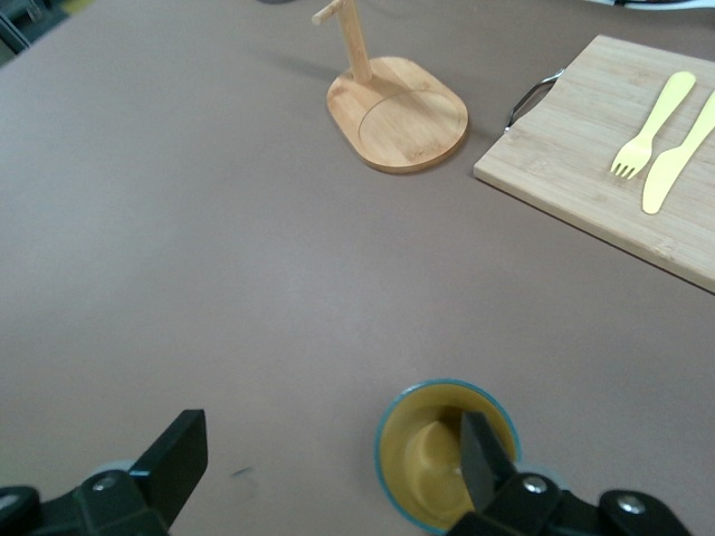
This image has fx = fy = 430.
**Which is farther away in this picture, the surface at column 272, row 385 or the surface at column 24, row 327?**
surface at column 24, row 327

**Locate the cup with one point.**
column 441, row 452

**camera to the surface at column 571, row 326 distance pls
[cm] Leave out the unit.**
35.6

